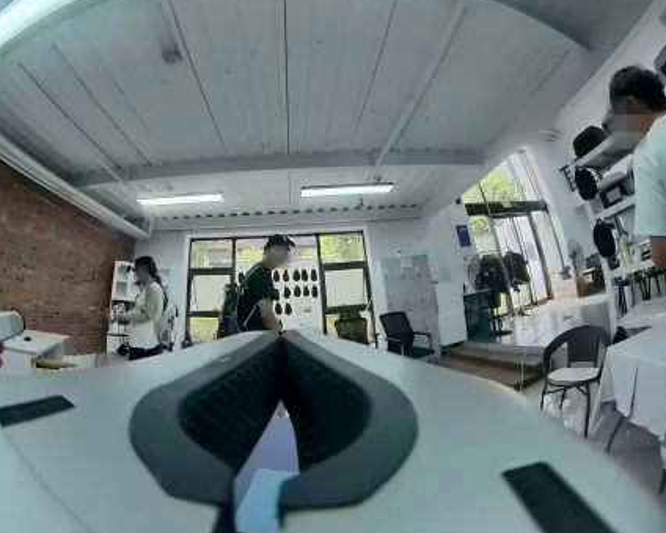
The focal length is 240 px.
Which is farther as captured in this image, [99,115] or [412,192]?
[412,192]

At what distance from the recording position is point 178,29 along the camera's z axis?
0.85 metres

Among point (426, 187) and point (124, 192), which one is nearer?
point (124, 192)

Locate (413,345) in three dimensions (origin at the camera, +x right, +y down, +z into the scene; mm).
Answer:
(1327, 1297, 3952)

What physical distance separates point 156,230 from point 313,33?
4626 millimetres

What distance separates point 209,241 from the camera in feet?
14.43

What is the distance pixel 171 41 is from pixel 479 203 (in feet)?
21.40

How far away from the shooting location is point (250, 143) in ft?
7.45

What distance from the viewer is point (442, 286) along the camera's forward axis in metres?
4.30

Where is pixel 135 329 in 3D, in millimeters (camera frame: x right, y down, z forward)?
(-1688, 650, 1691)

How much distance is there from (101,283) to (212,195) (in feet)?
8.87

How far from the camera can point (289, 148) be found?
2.46 metres

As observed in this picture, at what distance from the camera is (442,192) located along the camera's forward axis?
4.10m

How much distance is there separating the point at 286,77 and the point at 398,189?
288.2 cm

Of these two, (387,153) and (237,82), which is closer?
(237,82)

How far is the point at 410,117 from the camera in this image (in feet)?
7.13

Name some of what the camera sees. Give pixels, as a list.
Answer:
- notebook (255, 503)

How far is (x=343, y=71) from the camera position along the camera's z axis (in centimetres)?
152.2
